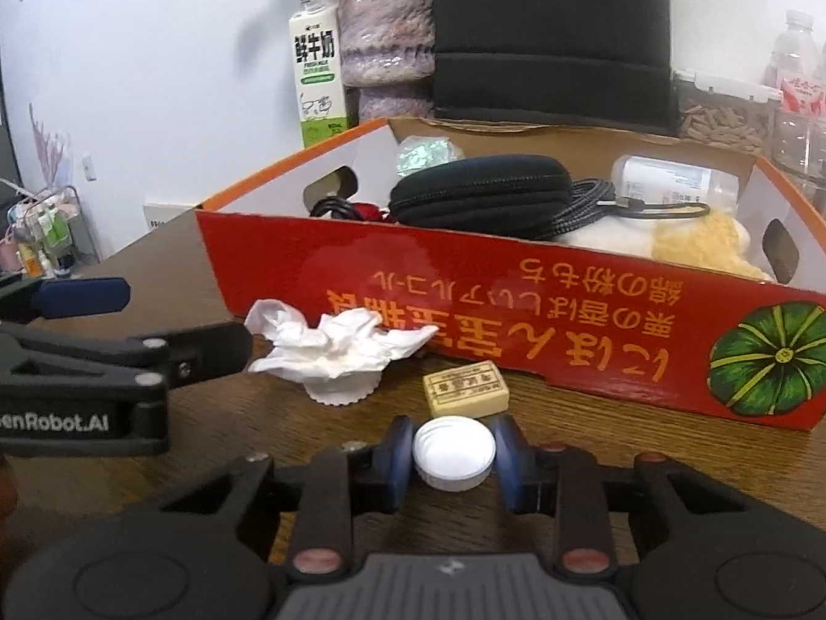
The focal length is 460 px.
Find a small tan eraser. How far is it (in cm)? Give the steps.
Location: (475, 392)
Edges: (428, 401), (505, 384)
Span in pixels = sqrt((505 - 428)^2 + (401 - 384)^2) = 79 px
True span ≈ 3.2 cm
Depth = focal length * true span / span in pixels = 460 * 3.2 / 79 = 18.6 cm
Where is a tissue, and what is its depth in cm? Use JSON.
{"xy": [338, 361], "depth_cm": 17.9}
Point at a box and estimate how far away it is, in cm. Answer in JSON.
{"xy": [611, 325], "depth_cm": 16.7}
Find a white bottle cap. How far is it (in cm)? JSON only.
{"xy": [454, 450], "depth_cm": 12.6}
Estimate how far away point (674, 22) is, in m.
0.413
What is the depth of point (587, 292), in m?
0.162
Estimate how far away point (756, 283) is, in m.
0.134
